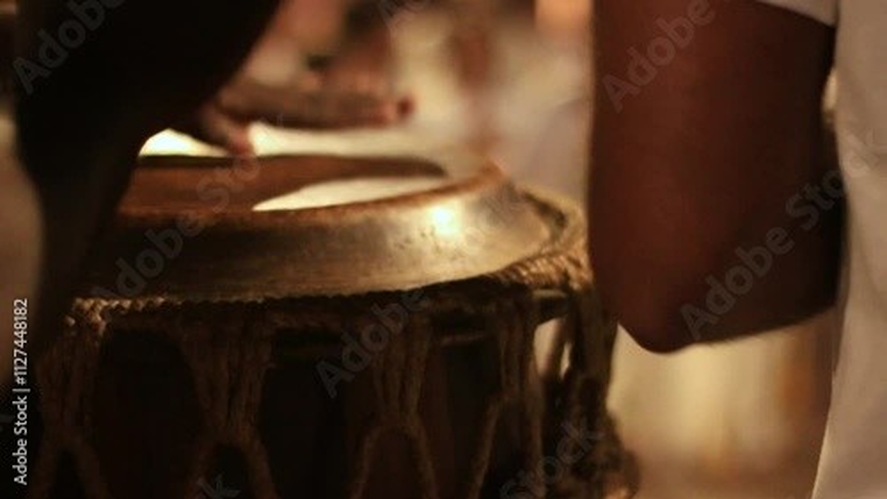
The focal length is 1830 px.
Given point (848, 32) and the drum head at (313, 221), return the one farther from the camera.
the drum head at (313, 221)
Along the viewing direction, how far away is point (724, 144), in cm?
approx. 96.8 cm
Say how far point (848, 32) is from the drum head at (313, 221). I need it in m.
approx. 0.353 m
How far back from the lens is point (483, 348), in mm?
approx. 1119 mm
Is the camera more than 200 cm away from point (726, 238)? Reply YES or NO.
NO
